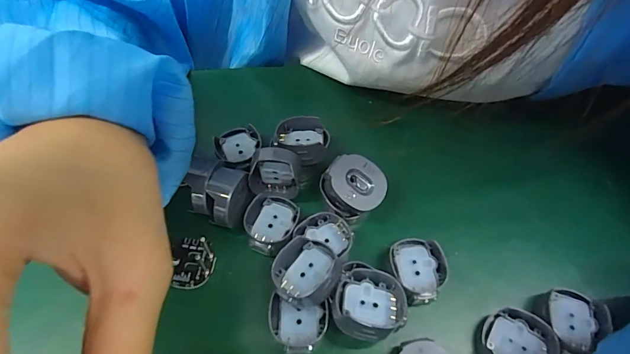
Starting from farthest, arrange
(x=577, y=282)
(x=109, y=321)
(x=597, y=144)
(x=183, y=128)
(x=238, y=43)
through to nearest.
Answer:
(x=238, y=43)
(x=597, y=144)
(x=577, y=282)
(x=183, y=128)
(x=109, y=321)

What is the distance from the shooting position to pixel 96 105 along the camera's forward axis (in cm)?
12.7

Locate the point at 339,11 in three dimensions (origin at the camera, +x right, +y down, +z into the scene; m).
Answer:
(0.013, -0.087, 0.208)

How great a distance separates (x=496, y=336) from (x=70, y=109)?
181mm

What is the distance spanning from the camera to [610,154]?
208 mm

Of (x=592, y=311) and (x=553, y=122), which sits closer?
(x=592, y=311)

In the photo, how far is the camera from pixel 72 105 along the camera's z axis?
124 millimetres

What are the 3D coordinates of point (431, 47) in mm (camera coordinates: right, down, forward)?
(56, -61, 187)

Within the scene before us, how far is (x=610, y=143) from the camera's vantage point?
209mm

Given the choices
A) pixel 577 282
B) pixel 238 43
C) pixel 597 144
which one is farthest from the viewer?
pixel 238 43

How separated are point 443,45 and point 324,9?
0.222ft

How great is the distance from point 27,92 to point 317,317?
0.133m

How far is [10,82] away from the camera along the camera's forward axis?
11.9 cm

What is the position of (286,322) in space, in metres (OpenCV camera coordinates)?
(-0.012, 0.062, 0.168)

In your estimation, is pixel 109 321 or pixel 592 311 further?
pixel 592 311

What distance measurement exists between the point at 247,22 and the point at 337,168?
0.116 meters

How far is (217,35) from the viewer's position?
10.34 inches

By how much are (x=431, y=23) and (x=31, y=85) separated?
0.510 ft

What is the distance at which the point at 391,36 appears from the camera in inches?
7.83

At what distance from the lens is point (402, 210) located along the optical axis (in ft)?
0.661

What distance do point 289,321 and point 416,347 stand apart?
0.174 feet

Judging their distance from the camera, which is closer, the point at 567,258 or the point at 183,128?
the point at 183,128

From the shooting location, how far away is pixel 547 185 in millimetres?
210
